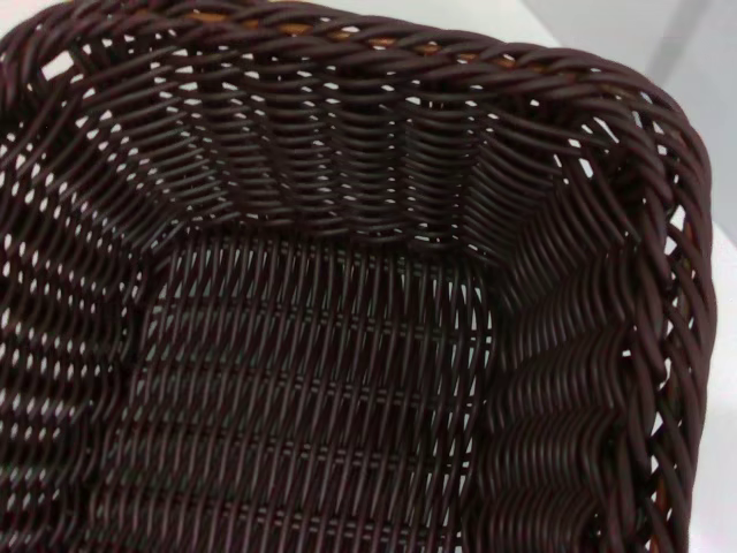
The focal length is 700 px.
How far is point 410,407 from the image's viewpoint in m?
0.301

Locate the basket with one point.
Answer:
[347, 381]

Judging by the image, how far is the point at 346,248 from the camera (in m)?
0.320

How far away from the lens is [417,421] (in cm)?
30.0

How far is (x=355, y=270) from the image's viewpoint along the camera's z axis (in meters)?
0.318

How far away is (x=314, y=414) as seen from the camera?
0.300 m

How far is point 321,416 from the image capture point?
0.983 feet

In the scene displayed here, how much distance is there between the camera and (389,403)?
0.301m
